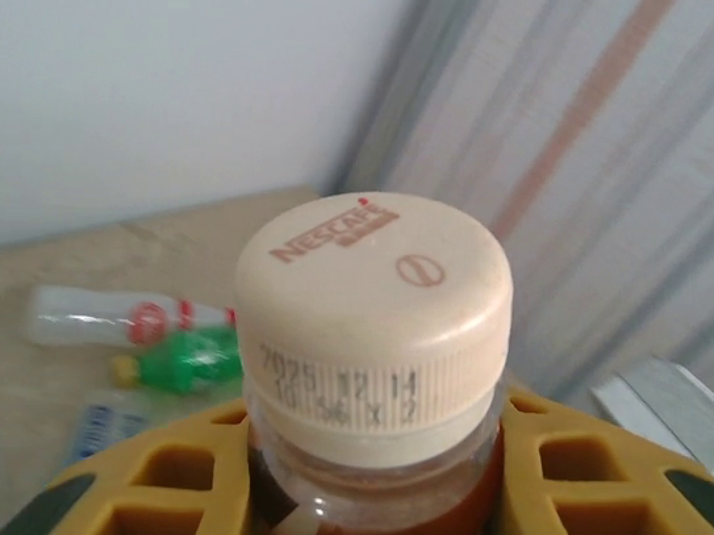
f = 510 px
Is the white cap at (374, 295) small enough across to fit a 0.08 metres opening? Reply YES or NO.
YES
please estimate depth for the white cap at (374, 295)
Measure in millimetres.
56 millimetres.
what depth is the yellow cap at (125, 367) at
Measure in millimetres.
470 millimetres.
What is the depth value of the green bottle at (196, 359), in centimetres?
Somewhere near 49 centimetres.
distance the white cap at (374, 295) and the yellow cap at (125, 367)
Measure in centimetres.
I'd say 49 centimetres.
